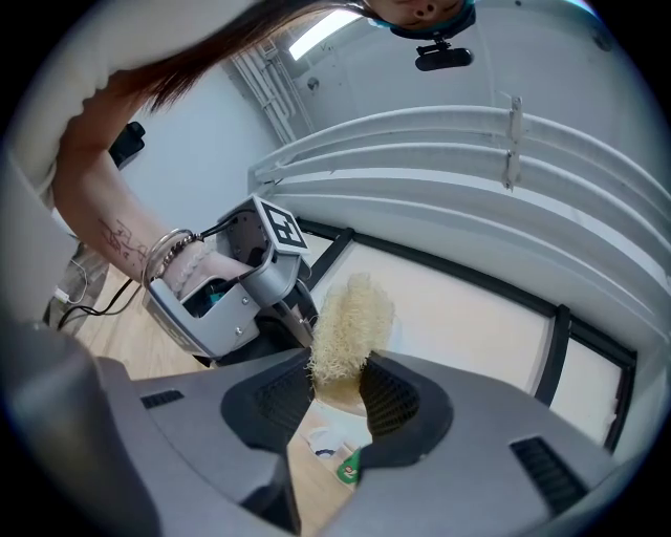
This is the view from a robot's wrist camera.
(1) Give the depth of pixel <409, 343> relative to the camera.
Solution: 78.9 centimetres
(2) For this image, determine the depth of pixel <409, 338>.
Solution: 80.5 centimetres
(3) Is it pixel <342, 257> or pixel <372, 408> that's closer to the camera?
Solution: pixel <372, 408>
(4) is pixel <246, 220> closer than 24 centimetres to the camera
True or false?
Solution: true
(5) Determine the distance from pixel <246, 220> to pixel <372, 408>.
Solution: 18.5 centimetres
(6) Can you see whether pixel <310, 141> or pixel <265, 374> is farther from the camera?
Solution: pixel <310, 141>
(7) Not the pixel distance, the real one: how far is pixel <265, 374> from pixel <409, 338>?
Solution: 91.9 centimetres
